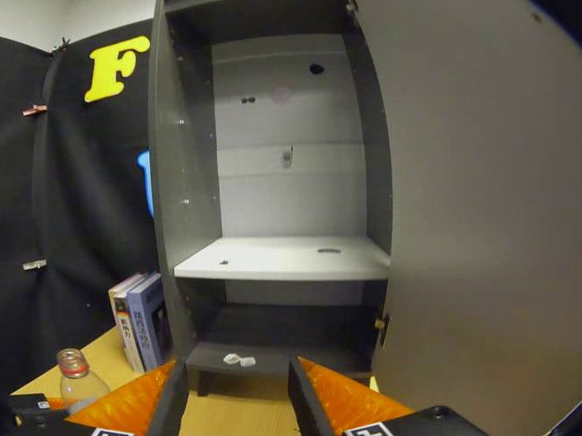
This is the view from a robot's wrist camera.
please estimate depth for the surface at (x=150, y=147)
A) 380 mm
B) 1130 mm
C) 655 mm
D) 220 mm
A
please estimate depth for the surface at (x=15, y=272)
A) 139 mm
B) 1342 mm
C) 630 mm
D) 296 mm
C
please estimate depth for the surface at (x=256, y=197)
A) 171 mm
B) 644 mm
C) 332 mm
B
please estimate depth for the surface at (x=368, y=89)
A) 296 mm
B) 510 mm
B
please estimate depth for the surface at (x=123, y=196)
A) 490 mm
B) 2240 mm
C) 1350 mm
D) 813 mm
D
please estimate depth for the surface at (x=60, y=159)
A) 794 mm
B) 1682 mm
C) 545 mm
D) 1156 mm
A
